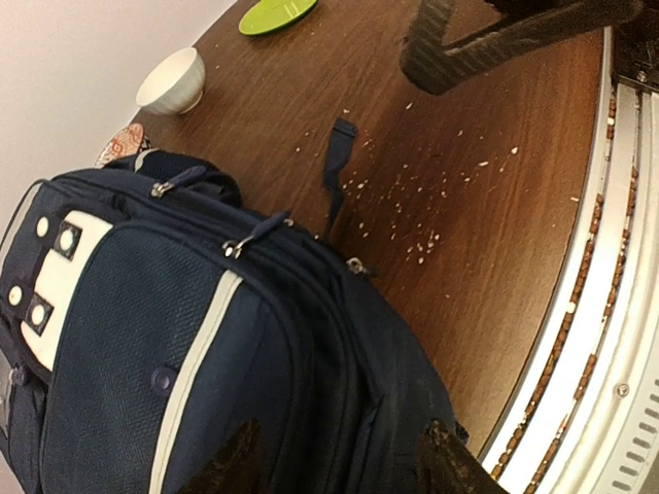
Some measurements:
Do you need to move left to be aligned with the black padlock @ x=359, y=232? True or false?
Can't see any black padlock
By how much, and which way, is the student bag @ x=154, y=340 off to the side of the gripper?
Left: 0.097 m
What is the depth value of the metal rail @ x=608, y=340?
0.195 m
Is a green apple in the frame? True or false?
False
